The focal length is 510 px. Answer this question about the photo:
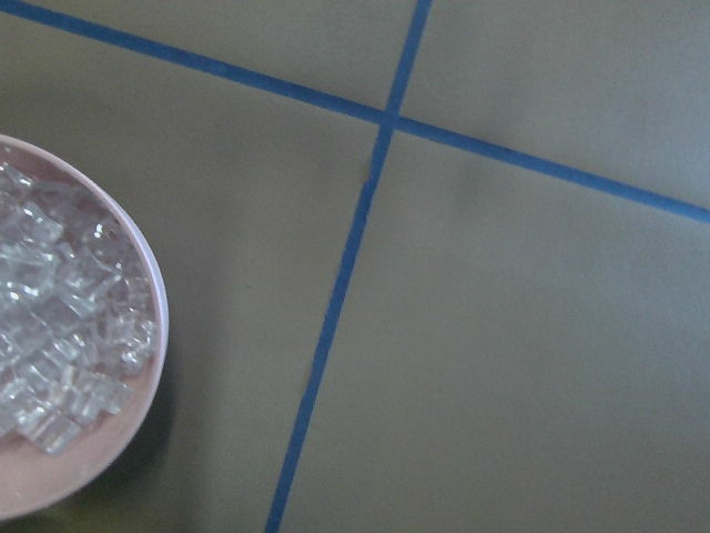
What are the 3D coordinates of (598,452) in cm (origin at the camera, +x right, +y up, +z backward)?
(18.8, -14.6, -39.7)

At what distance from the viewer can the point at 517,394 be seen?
0.39 m

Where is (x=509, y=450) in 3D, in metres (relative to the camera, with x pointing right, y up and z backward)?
(0.117, -0.141, -0.391)

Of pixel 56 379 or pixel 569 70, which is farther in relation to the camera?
pixel 569 70

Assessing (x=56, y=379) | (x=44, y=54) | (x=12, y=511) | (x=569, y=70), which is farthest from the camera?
(x=569, y=70)

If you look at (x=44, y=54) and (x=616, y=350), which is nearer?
(x=44, y=54)

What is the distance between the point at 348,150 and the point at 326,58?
6.4 cm

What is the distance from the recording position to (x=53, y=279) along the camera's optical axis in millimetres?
288

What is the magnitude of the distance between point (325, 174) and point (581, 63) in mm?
201

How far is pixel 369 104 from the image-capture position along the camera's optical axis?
0.36m

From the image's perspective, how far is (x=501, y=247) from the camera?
1.231ft

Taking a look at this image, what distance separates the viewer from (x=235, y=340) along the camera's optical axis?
364 mm

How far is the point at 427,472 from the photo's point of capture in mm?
386

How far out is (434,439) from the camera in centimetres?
38.4

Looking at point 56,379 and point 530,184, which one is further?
point 530,184

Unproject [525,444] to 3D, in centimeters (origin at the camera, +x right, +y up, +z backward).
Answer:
(12.9, -13.7, -39.1)

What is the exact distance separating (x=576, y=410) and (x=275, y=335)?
235 mm

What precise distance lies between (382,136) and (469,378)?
188mm

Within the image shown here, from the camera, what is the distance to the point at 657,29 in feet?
1.22

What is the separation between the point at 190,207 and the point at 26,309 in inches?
4.59

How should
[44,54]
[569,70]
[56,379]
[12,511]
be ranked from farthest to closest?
[569,70], [44,54], [56,379], [12,511]

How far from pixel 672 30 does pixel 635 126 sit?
7.4 cm

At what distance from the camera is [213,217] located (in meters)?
0.35
